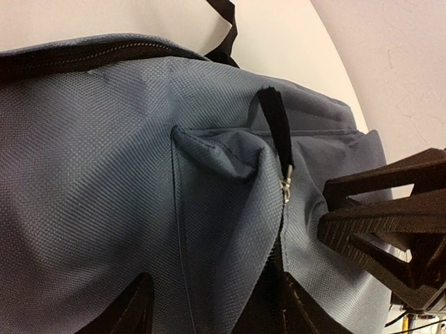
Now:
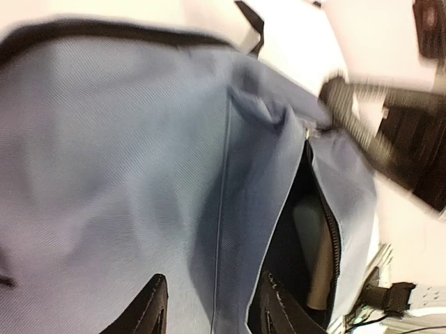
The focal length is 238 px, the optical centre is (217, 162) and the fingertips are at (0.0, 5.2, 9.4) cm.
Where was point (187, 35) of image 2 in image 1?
[96, 47]
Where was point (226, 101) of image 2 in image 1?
[168, 149]
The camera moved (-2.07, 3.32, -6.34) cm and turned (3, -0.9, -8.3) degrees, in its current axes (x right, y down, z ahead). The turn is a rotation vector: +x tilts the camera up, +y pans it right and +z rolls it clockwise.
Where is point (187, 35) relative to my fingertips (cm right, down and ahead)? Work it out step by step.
Same point in image 1: (96, 47)
Lens distortion: too large to triangulate
Depth ≈ 14.4 cm
Right of the camera ≈ -2.0 cm
Down from the camera ≈ -8.6 cm
Offset = (right, down, depth) - fingertips = (-2.0, -8.6, 14.4) - (0.0, 5.2, 9.4) = (-2.0, -13.8, 5.0) cm
Would closing now pinch that exact spot? no
